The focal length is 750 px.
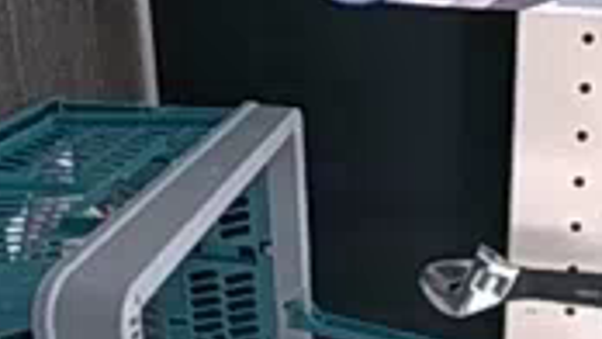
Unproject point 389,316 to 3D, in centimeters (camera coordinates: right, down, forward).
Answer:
(6.7, 10.9, 56.8)

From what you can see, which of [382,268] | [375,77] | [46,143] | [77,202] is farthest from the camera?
[382,268]

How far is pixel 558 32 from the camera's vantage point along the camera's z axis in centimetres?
41.3

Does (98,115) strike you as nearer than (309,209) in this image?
Yes

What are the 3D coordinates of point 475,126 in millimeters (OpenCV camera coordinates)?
(119, -29, 500)

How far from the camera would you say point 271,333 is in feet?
1.50

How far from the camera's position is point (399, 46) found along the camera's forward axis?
49.9 centimetres

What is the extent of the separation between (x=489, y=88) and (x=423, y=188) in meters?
0.09

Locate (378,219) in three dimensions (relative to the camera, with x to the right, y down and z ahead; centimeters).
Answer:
(5.7, 3.6, 54.6)

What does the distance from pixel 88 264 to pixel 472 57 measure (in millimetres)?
315

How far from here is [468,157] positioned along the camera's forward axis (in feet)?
1.67

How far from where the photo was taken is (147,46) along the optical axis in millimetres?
557

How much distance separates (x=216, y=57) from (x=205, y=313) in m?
0.18

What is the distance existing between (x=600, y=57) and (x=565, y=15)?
0.103ft

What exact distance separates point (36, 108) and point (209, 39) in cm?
15.5

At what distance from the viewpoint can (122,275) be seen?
243 mm

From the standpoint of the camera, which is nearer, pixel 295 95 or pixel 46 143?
pixel 46 143

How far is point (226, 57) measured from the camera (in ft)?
1.78

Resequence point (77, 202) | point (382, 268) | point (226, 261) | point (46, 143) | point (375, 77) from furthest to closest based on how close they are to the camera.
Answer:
point (382, 268)
point (375, 77)
point (226, 261)
point (46, 143)
point (77, 202)

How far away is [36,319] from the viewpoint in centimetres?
23.8

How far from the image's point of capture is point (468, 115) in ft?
1.64

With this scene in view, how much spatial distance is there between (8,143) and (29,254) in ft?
0.46

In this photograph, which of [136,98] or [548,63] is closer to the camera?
[548,63]
